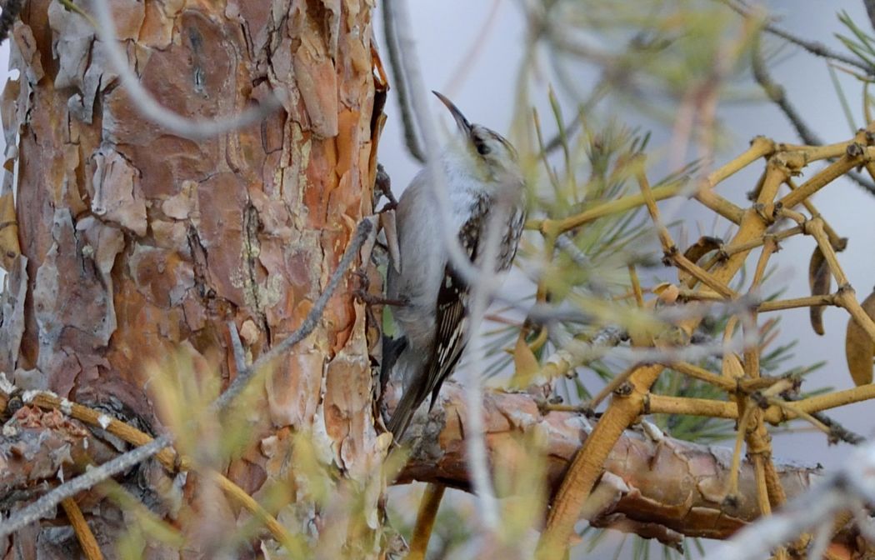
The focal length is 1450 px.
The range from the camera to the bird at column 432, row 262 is 57.6 centimeters.
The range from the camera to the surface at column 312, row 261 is 42.9 centimeters.
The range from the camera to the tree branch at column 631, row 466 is 51.2 centimeters.
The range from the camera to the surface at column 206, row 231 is 41.3 centimeters.
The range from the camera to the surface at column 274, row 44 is 42.1 centimeters.
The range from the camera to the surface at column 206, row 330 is 41.3 centimeters.
